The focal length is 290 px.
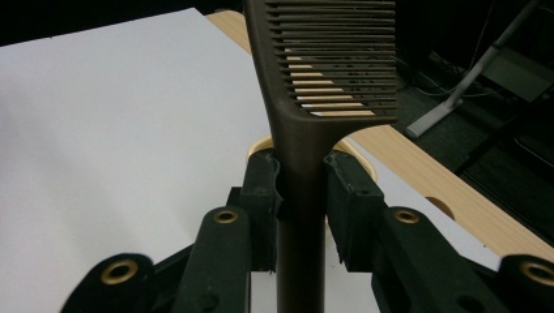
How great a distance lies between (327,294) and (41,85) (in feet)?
1.420

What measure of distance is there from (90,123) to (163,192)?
5.50 inches

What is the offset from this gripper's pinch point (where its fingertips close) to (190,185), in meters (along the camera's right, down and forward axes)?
(-0.103, 0.026, 0.199)

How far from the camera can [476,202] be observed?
379mm

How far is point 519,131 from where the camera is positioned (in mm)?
838

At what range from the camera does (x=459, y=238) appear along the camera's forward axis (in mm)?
314

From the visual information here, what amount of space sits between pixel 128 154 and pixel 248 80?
206 mm

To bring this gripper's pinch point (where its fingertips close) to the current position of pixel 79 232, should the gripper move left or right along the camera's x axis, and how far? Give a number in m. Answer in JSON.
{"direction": "left", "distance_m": 0.194}

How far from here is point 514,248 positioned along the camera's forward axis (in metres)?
0.343

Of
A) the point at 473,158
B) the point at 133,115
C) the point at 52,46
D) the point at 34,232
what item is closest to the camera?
the point at 34,232

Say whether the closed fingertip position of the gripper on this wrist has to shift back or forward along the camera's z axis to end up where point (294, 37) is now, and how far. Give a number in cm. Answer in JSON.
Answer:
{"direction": "back", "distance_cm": 3.2}

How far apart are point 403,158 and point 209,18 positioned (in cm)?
45.1

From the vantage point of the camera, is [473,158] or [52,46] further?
[473,158]

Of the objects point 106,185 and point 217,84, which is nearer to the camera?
point 106,185

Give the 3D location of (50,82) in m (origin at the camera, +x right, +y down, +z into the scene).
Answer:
(-0.301, -0.098, 0.375)

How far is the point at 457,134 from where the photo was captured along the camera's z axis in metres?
1.406

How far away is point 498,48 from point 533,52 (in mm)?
118

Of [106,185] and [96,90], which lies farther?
[96,90]

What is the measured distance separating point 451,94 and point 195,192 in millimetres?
1572

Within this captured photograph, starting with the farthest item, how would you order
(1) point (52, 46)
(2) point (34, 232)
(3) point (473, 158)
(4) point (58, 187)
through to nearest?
(3) point (473, 158) → (1) point (52, 46) → (4) point (58, 187) → (2) point (34, 232)

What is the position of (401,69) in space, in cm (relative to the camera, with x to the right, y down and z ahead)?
(74.1, -51.1, 167.3)

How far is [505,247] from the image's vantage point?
1.121ft

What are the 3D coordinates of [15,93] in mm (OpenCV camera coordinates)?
(-329, -79, 356)

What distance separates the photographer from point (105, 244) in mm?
261

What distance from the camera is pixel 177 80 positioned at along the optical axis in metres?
0.415

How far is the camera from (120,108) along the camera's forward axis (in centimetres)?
36.5

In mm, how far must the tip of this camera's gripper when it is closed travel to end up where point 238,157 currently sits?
238
